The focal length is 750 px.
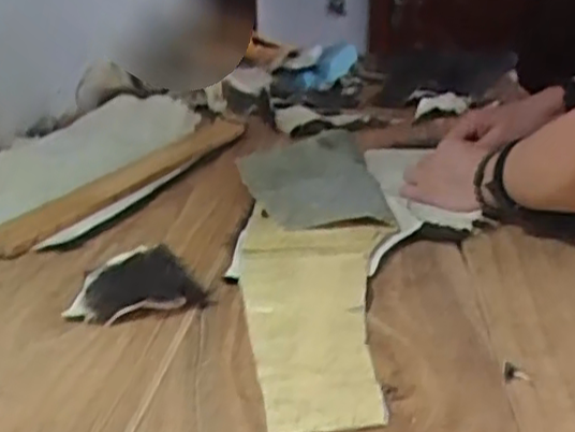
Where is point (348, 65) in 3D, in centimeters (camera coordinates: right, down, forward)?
(11.2, -27.9, 138.5)

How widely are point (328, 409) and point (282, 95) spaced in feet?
2.920

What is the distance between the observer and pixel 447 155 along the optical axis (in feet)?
2.534

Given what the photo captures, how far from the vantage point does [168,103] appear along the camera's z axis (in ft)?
3.353

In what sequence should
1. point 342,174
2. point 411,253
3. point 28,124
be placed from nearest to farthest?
point 411,253
point 342,174
point 28,124

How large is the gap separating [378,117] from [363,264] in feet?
1.833

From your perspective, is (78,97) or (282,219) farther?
(78,97)

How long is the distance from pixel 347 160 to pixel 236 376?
0.430 metres

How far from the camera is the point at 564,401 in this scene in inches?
17.75

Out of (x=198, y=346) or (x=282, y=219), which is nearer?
(x=198, y=346)

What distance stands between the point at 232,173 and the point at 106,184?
5.74 inches

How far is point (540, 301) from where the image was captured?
578 mm

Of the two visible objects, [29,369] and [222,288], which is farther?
[222,288]

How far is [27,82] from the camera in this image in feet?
3.547

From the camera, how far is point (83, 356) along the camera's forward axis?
1.743 feet

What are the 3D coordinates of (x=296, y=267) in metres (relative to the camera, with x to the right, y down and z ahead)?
(0.008, 0.044, 0.652)

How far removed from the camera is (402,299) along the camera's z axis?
593 millimetres

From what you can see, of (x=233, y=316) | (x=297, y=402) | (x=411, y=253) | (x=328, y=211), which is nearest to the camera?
(x=297, y=402)

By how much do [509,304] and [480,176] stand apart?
156mm

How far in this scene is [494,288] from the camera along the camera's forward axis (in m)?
0.601

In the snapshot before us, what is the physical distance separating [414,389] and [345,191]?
0.342 metres

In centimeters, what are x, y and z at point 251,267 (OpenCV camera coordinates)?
(-3.1, 4.4, 64.7)

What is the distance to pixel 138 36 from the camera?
139.8 centimetres
